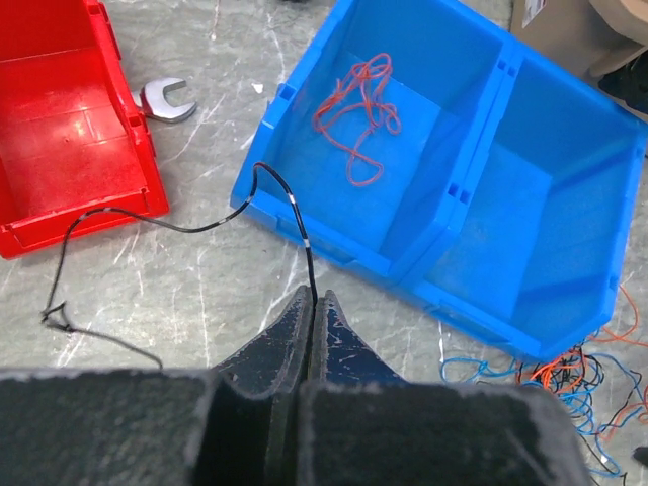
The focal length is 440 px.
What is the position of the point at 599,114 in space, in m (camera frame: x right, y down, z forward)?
(0.258, -0.120, 0.397)

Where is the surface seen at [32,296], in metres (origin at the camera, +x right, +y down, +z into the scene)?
(-0.224, 0.041, 0.340)

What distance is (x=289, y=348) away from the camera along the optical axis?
91 mm

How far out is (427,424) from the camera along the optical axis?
0.103 ft

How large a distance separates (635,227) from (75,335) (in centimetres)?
59.8

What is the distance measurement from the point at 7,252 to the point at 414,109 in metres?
0.387

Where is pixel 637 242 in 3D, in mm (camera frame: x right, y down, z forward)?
(373, -1, 504)

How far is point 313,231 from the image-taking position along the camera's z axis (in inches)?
13.79

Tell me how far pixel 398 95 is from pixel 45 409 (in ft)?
1.563

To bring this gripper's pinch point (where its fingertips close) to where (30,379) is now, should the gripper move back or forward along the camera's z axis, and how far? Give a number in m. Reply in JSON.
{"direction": "back", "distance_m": 0.114}

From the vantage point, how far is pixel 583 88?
1.271 feet

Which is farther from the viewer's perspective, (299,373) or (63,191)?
(63,191)

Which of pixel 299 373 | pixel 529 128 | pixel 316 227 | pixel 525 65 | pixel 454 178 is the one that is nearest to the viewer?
pixel 299 373

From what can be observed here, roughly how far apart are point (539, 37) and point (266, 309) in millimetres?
383

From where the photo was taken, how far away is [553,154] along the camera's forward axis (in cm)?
46.3

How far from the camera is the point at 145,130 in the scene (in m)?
0.314

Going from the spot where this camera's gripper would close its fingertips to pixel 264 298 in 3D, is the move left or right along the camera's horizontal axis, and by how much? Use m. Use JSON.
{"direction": "left", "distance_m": 0.050}

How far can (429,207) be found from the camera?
0.338 m

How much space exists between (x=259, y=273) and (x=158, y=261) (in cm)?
8.5

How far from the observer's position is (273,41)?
0.452 metres

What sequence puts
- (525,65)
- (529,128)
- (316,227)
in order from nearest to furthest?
(316,227) < (525,65) < (529,128)

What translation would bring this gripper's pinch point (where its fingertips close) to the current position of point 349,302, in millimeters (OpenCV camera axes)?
(25, 36, 251)

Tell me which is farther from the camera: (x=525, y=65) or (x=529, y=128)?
(x=529, y=128)

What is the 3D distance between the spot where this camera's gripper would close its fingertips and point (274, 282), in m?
0.243

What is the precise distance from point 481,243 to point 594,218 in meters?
0.105

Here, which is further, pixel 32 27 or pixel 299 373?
pixel 32 27

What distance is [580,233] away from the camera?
39.9cm
